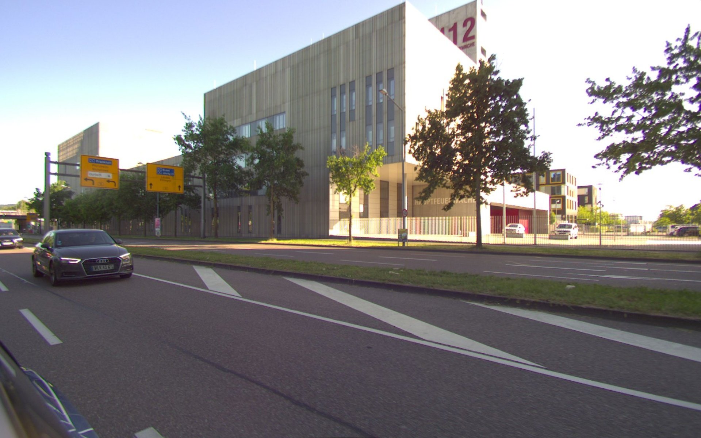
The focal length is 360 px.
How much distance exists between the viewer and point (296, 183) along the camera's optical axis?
35531 millimetres

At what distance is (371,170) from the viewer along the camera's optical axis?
1049 inches

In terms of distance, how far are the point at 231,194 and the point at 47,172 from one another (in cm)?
2184

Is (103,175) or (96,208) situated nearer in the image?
(103,175)

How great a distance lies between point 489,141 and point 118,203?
2022 inches

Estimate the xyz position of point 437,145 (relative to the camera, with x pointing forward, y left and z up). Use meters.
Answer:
(22.29, -5.65, 4.29)

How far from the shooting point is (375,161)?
28.6 m

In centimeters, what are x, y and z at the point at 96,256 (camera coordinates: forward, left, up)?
(1030, 702, -107)

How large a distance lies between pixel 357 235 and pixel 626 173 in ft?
76.1

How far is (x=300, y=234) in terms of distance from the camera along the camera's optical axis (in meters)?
42.2

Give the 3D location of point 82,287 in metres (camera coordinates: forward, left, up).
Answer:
(8.85, 6.38, -1.65)

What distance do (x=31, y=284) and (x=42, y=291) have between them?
1429 mm

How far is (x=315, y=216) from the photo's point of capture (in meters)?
40.7

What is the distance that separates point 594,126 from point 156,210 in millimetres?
55262

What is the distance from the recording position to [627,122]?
16446 millimetres

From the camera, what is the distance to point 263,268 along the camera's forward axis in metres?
10.6

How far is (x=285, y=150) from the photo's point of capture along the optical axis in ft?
120

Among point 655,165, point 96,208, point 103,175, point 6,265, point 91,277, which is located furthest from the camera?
point 96,208

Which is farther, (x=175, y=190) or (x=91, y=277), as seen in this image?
(x=175, y=190)

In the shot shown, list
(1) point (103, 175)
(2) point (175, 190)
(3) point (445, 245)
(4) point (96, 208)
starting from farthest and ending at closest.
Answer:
(4) point (96, 208), (2) point (175, 190), (1) point (103, 175), (3) point (445, 245)

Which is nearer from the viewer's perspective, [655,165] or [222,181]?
[655,165]

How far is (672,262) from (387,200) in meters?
34.7

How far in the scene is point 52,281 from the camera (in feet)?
32.2
